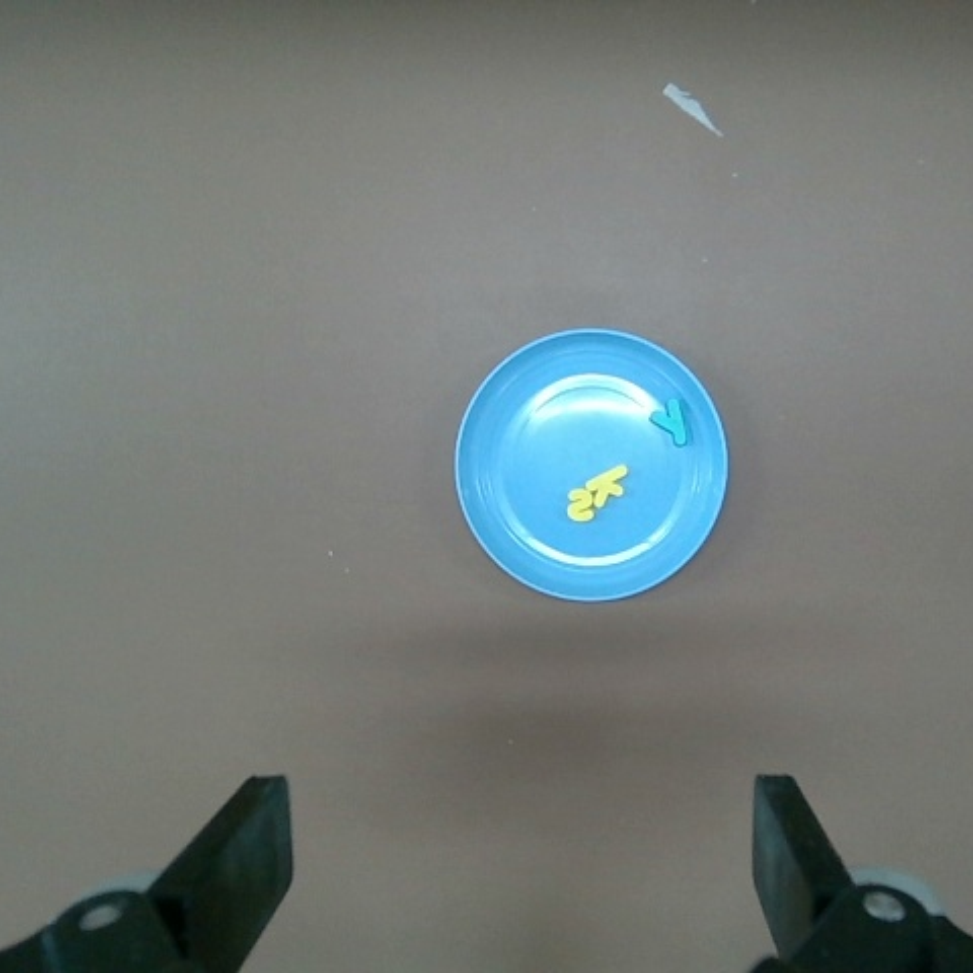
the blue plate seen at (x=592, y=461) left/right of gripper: right
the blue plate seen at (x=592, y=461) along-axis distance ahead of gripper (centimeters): 43
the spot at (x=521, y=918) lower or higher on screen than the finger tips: lower
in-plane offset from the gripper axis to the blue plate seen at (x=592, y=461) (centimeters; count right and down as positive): (2, -5)
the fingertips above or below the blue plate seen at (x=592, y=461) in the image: below
